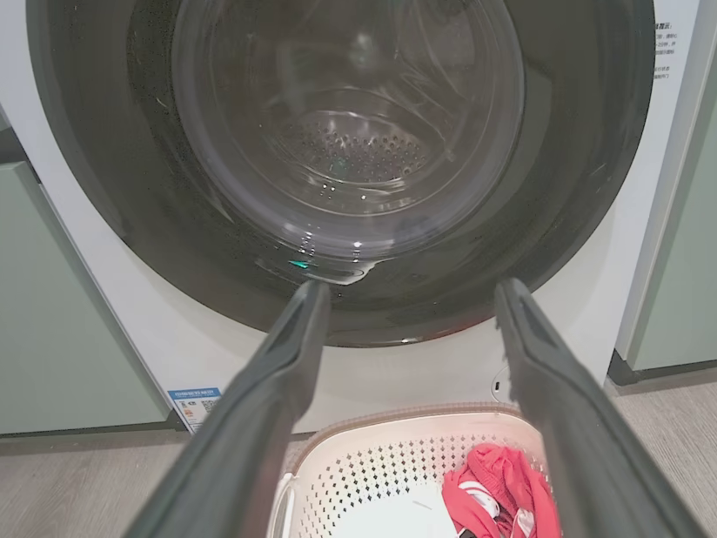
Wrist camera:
**Question:** Between the door seen at column 348, row 114 and the basket seen at column 392, row 469, what's closest to the camera?
**Answer:** the door

**Question:** I'd like the distance from the camera to the spot at column 593, row 185. Roughly is fine.
**Answer:** 351 millimeters

**Question:** Which is closer to where the photo was taken from, the spot at column 38, row 511 or the spot at column 291, row 131?
**Answer:** the spot at column 291, row 131

**Question:** I'd like the distance from the camera to the spot at column 10, row 323. Roughly is fine.
**Answer:** 555 millimeters

**Question:** How far is the spot at column 264, row 292 from me, looking through this camera? Roughly is fine.
**Answer:** 460 millimeters

**Question:** Please report the distance between the lens and the spot at column 296, row 257. Roughly is fine.
**Answer:** 459 millimeters

